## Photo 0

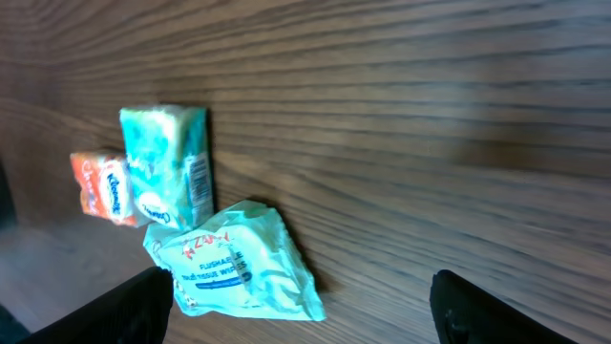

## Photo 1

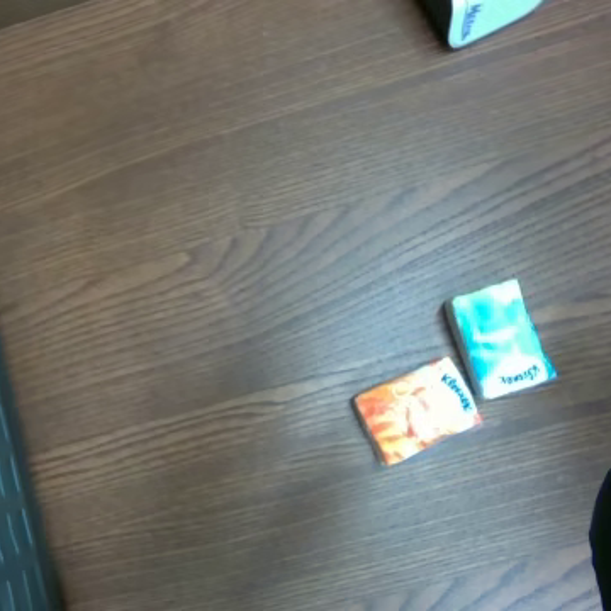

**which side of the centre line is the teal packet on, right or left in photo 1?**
right

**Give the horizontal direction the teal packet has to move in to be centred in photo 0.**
right

